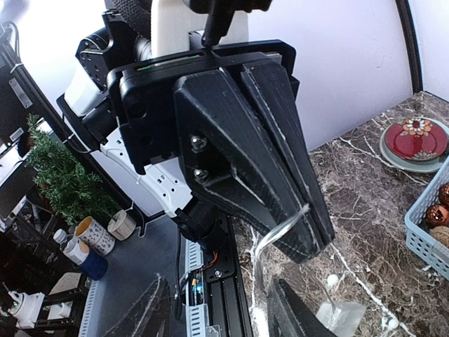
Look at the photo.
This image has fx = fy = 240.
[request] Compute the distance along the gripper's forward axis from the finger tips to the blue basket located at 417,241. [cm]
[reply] That'd be 13.0 cm.
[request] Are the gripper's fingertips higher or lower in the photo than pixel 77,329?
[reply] In the photo, the gripper's fingertips appear higher than pixel 77,329.
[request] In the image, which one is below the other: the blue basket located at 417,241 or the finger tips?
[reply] The finger tips appear below the blue basket located at 417,241 in the image.
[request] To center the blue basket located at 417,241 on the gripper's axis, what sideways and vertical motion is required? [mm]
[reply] You'd move 298 mm right and 125 mm down.
